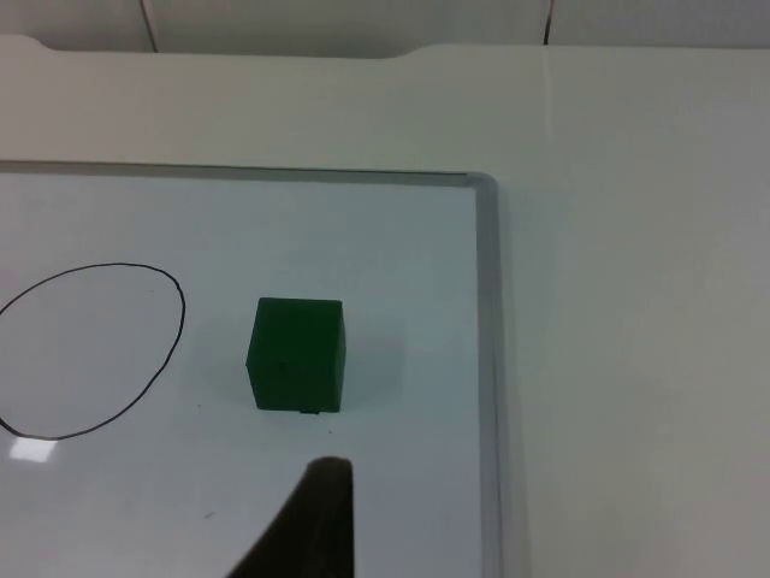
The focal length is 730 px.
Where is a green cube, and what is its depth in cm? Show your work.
Pixel: (297, 354)
Edges: (293, 410), (298, 298)
Apparent span = sqrt((298 - 293)^2 + (410 - 298)^2) = 112 px
Real span ≈ 6.6 cm
Distance from the camera = focal length * real span / apparent span = 730 * 6.6 / 112 = 43.0 cm
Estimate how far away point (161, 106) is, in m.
0.657
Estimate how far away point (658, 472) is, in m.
0.409
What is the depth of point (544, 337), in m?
0.473
